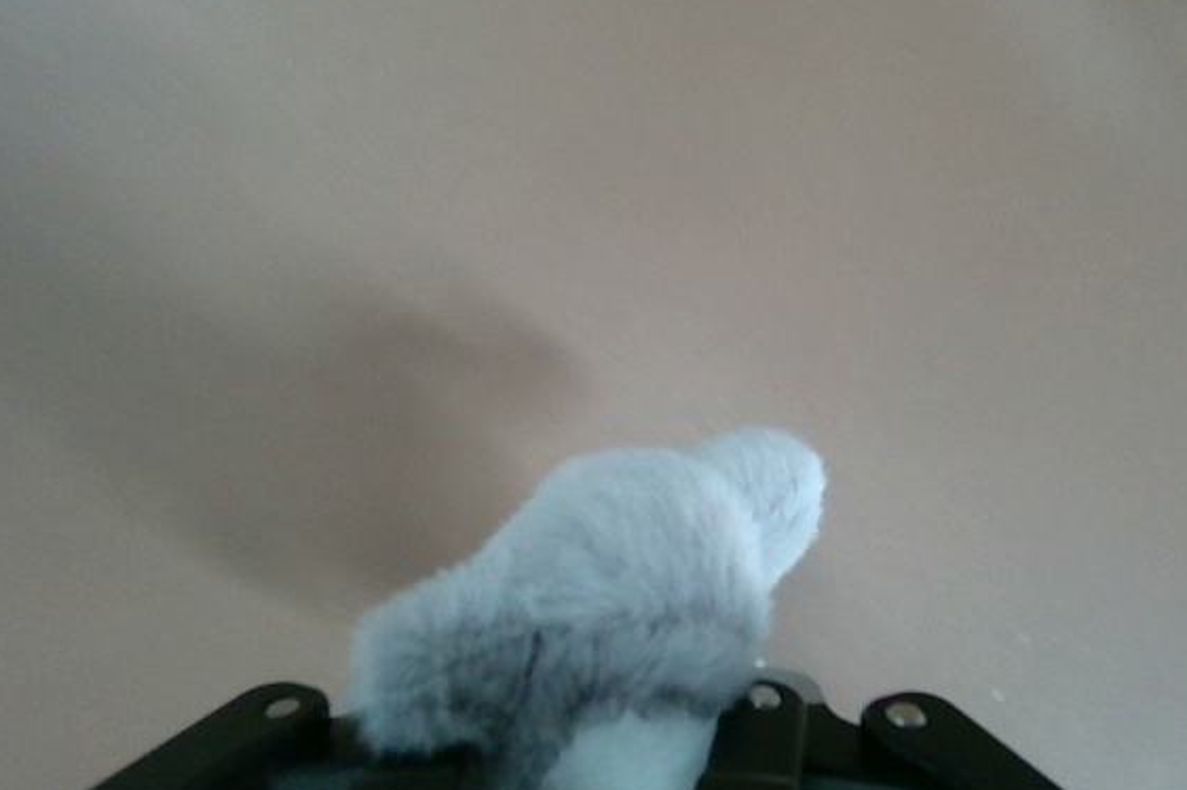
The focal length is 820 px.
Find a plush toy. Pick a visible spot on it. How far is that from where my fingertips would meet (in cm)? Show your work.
Where the fingertips would meet: at (622, 664), depth ≈ 16.4 cm
Plush toy: at (579, 653), depth ≈ 10.9 cm
Ahead = object depth − fingertip depth = 10.9 − 16.4 = -5.5 cm
Right of the fingertips ≈ -0.2 cm
Down from the fingertips ≈ -2.2 cm
Distance = √(ahead² + right² + down²) = √((-5.5)² + (-0.2)² + (-2.2)²) = 5.9 cm
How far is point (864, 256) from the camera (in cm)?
29.4
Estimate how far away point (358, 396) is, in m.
0.245
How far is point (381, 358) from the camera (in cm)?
24.6
